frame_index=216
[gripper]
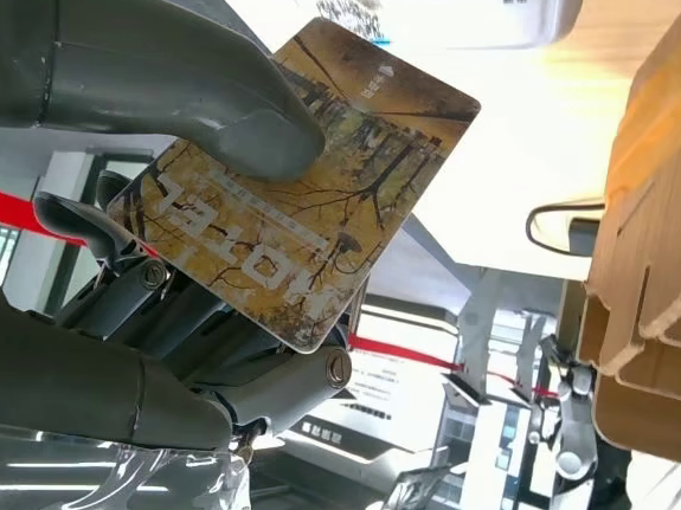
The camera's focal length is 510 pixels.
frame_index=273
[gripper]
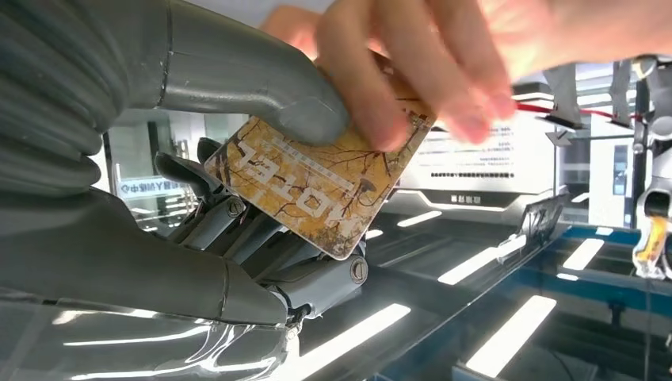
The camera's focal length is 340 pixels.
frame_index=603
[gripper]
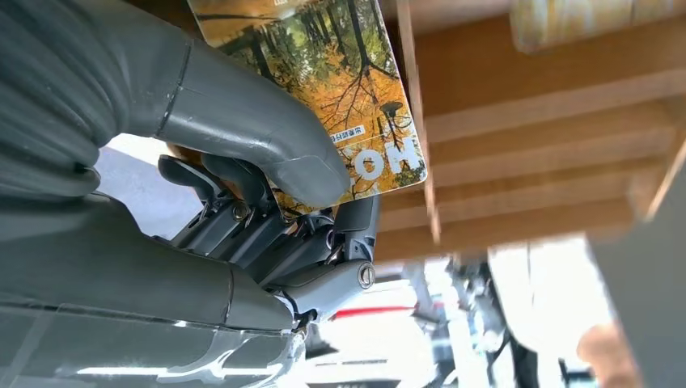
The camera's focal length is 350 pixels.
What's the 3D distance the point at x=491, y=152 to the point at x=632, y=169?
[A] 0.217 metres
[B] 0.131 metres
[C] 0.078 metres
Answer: [C]
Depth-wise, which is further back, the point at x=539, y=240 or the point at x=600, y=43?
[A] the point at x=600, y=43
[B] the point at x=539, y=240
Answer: [B]
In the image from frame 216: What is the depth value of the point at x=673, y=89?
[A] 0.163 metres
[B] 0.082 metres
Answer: [A]
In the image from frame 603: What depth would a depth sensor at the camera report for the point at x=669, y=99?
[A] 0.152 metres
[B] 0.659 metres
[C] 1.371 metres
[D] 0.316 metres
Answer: [A]
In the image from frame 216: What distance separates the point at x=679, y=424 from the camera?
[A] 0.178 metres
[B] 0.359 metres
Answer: [A]
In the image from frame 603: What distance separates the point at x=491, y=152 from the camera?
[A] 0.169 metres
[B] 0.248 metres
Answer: [A]
